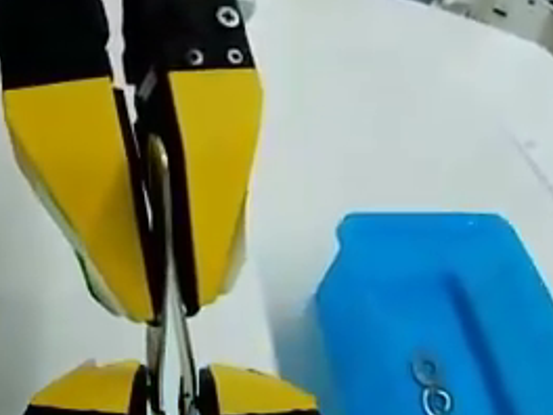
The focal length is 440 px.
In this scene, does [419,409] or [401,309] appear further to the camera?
[401,309]

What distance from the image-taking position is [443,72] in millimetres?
548

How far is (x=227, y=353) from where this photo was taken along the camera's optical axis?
19.6 centimetres

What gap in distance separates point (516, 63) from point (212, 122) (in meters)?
0.85

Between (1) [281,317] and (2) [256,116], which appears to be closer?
(2) [256,116]

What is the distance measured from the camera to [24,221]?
0.21 m

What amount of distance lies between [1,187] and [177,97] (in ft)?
0.63

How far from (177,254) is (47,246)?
15.2 centimetres

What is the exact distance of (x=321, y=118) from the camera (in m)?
0.37

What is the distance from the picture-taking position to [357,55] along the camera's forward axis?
1.621 ft

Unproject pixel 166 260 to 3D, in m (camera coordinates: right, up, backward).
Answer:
(-0.021, -0.011, -0.083)

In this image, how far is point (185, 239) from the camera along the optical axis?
83 mm

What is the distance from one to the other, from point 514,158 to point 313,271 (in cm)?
31.3

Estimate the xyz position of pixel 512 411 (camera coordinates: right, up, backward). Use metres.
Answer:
(0.139, -0.115, -0.207)

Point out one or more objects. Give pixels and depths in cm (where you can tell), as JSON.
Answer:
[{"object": "container", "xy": [510, 378], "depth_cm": 21.7}, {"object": "thin metal tweezers", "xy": [170, 325]}]

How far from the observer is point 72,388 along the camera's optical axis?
3.29 inches

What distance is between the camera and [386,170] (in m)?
0.34

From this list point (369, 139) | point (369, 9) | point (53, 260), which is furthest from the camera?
point (369, 9)
